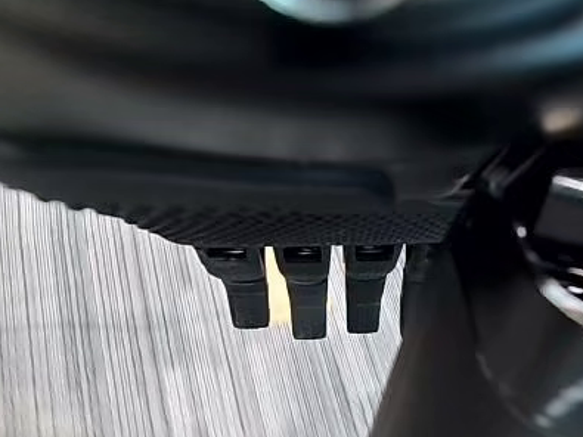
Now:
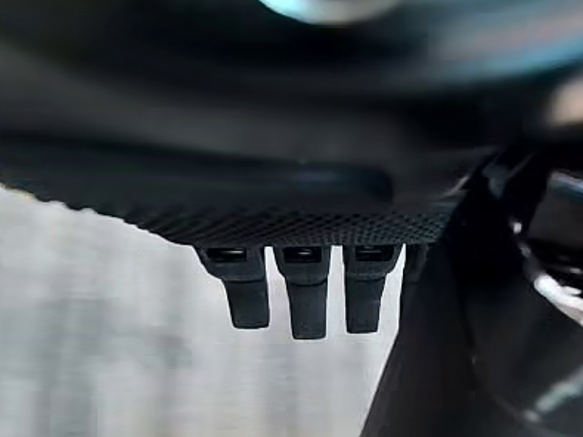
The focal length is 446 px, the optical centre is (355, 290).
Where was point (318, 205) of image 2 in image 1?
on the gripper
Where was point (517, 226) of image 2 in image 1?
on the gripper
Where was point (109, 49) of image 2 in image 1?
on the gripper
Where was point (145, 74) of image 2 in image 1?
on the gripper
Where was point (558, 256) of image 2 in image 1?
on the gripper
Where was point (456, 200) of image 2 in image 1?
on the gripper
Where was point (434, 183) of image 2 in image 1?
on the gripper
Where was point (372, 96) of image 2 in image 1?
on the gripper
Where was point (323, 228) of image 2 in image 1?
on the gripper
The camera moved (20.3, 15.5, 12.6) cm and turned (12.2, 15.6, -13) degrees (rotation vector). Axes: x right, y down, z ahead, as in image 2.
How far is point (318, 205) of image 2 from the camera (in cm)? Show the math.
In image 1: it moves with the camera, so can't triangulate
Depth ≈ 6.8 cm
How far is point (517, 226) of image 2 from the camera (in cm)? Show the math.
In image 1: it moves with the camera, so can't triangulate
Depth ≈ 6.0 cm
